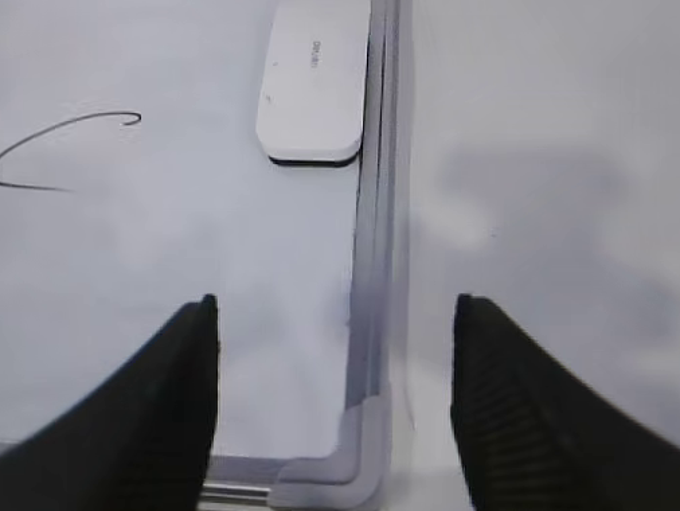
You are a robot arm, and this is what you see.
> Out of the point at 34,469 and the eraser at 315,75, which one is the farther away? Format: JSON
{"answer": "eraser at 315,75"}
